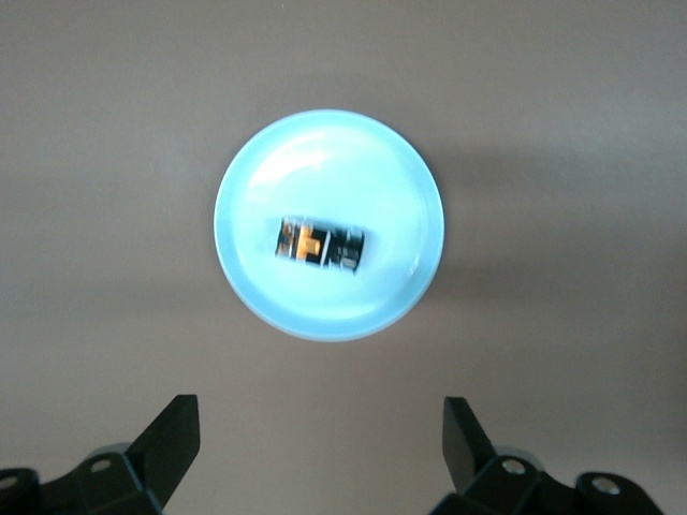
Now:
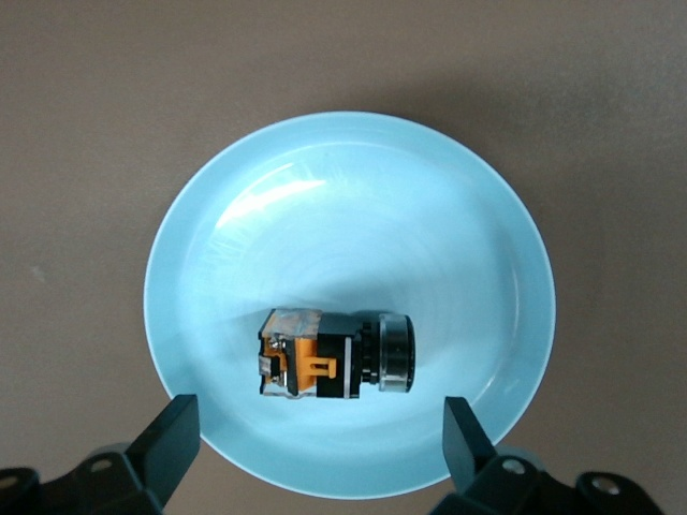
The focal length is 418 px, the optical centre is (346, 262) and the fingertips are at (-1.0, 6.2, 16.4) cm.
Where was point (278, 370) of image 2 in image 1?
[287, 242]
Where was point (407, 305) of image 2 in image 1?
[364, 225]
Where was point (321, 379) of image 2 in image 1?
[309, 254]
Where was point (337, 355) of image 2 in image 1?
[321, 240]
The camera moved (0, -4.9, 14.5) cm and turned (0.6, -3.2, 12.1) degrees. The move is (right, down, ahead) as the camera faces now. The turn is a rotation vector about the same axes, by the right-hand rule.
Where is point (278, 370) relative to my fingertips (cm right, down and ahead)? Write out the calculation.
In image 1: (287, 242)
Lens distortion: small
Corrected for the turn = (287, 242) rotated by (-0.6, 3.2, -12.1) degrees = (308, 257)
Parallax in y = 257 - 370 = -113 px
Pixels from centre = 257 - 262 = -5 px
Depth = (focal length · move down - pixels from centre · move ahead) / parallax = (418 · (-4.9) - (-5) · 14.5) / (-113) = (-2048.2 - (-72.5)) / (-113) = -1975.7 / (-113) = 17.5 cm
Right of the camera = (x - centre x) · depth / focal length = (278 - 346) · 17.5 / 418 = -2.8 cm
Down from the camera = (y - centre y) · depth / focal length = (370 - 262) · 17.5 / 418 = 4.5 cm
Offset = (right, down, depth) - fingertips = (-2.8, 4.5, 17.5) - (-1.0, 6.2, 16.4) = (-1.8, -1.7, 1.1) cm
Between the fingers? maybe
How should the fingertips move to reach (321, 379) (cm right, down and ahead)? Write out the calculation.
In image 1: (309, 254)
Lens distortion: small
Corrected for the turn = (309, 254) rotated by (-0.6, 3.2, -12.1) degrees = (332, 264)
Parallax in y = 264 - 379 = -115 px
Pixels from centre = 264 - 262 = 2 px
Depth = (focal length · move down - pixels from centre · move ahead) / parallax = (418 · (-4.9) - 2 · 14.5) / (-115) = (-2048.2 - 29) / (-115) = -2077.2 / (-115) = 18.1 cm
Right of the camera = (x - centre x) · depth / focal length = (321 - 346) · 18.1 / 418 = -1.1 cm
Down from the camera = (y - centre y) · depth / focal length = (379 - 262) · 18.1 / 418 = 5.1 cm
Offset = (right, down, depth) - fingertips = (-1.1, 5.1, 18.1) - (-1.0, 6.2, 16.4) = (-0.1, -1.1, 1.7) cm
Between the fingers? no
